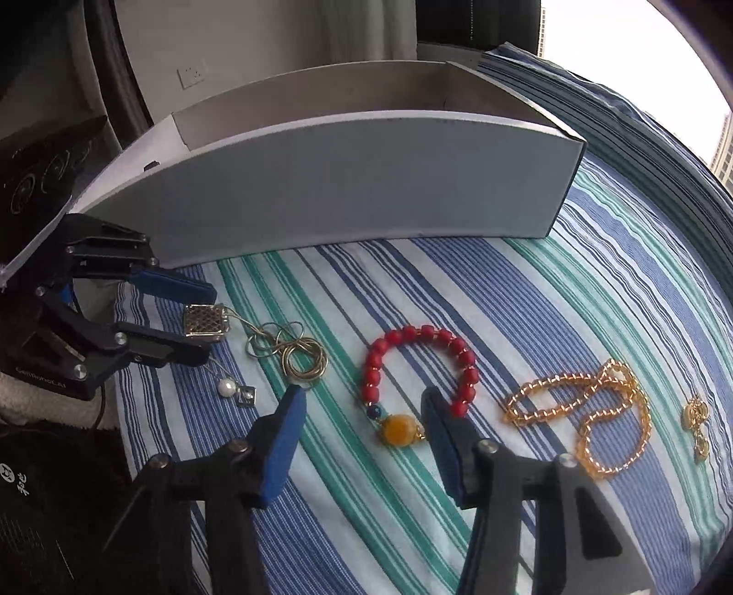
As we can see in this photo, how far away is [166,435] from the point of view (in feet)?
0.466

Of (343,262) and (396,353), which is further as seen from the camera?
(343,262)

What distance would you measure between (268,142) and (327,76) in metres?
0.309

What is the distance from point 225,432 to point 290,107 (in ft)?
1.481

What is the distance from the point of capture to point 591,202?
237 millimetres

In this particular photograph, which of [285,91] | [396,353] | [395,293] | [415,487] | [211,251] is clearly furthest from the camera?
[285,91]

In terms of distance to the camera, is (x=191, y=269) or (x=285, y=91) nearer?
(x=191, y=269)

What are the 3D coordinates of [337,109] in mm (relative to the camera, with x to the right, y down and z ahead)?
(-40, -329, 359)

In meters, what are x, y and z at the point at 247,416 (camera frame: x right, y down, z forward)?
(-0.069, 0.060, 0.149)

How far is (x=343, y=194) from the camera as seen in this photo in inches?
6.93

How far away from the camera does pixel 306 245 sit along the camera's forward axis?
8.51 inches

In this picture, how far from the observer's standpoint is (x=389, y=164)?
15.6 cm

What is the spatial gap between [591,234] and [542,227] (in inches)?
3.36

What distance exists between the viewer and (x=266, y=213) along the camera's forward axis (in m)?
0.184

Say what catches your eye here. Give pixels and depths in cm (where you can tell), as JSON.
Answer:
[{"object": "white box", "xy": [348, 202], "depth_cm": 18.1}, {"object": "red bead bracelet", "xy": [415, 366]}, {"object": "bedspread", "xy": [573, 293], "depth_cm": 17.7}]

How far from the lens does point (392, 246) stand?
0.682 feet

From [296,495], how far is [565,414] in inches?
6.39

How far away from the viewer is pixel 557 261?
19.3 centimetres
